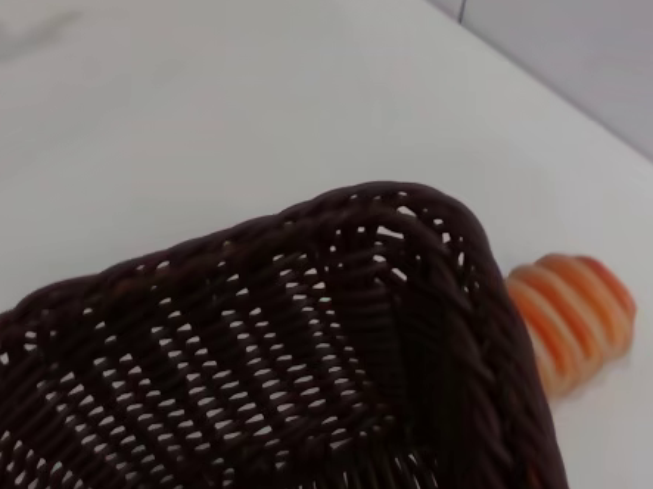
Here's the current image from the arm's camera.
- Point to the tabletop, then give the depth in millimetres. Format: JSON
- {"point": [145, 95], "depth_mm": 571}
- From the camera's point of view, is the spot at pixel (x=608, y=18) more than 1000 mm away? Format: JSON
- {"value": false}
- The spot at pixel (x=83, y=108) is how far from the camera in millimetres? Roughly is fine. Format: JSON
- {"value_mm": 553}
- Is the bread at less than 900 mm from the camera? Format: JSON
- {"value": true}
